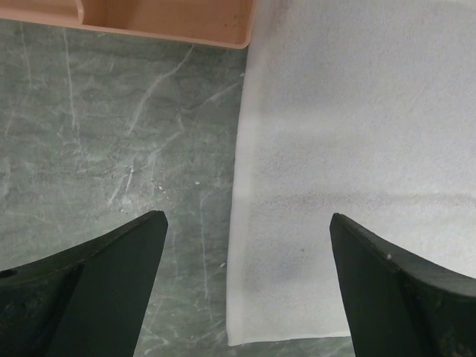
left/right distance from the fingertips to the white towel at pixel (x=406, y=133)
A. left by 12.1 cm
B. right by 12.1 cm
B. right by 12.1 cm
